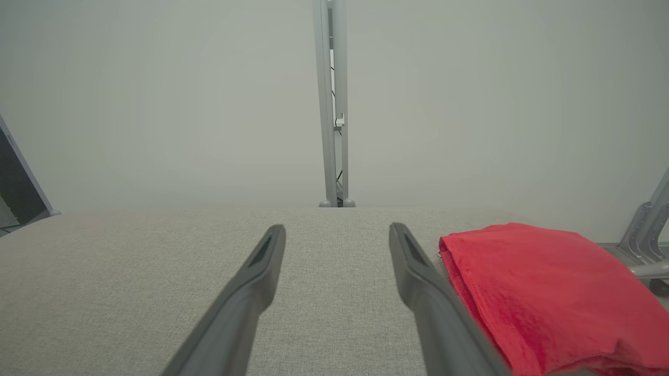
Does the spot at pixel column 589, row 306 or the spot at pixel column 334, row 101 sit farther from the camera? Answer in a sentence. Of the spot at pixel column 589, row 306 and the spot at pixel column 334, row 101, the more distant from the viewpoint is the spot at pixel column 334, row 101.
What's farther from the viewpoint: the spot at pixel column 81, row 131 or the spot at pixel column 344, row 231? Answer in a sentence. From the camera's viewpoint, the farther of the spot at pixel column 81, row 131 and the spot at pixel column 344, row 231 is the spot at pixel column 81, row 131.
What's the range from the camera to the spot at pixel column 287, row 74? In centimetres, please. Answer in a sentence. Judging by eye, the spot at pixel column 287, row 74 is 67.3 centimeters from the camera.
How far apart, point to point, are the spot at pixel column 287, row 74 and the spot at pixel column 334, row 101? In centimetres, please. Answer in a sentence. The spot at pixel column 334, row 101 lies at a distance from the spot at pixel column 287, row 74 of about 13.9 centimeters.
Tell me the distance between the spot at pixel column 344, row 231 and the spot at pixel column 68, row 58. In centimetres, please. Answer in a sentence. Between the spot at pixel column 344, row 231 and the spot at pixel column 68, row 58, the distance is 89.8 centimeters.
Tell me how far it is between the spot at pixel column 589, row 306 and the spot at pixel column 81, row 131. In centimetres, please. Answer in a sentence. The distance of the spot at pixel column 589, row 306 from the spot at pixel column 81, row 131 is about 117.1 centimeters.
